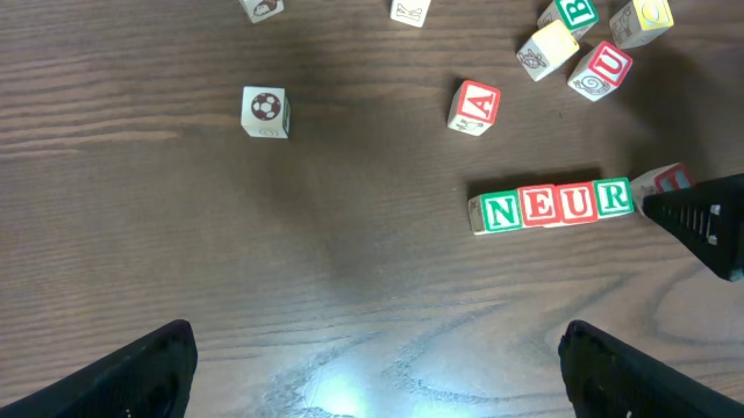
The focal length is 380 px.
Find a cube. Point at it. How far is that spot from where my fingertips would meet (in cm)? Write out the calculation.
Where the fingertips would meet: pixel (370, 342), depth ≈ 9.5 cm
Cube: pixel (551, 45), depth ≈ 29.8 cm
Forward = object depth - fingertip depth = 29.8 - 9.5 = 20.3 cm
Right of the fingertips ≈ 14.2 cm
Down from the fingertips ≈ -16.4 cm
Total distance = √(forward² + right² + down²) = √(20.3² + 14.2² + (-16.4)²) = 29.7 cm
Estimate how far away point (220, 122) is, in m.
0.305
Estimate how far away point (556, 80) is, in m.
0.335
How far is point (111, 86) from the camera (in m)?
0.302
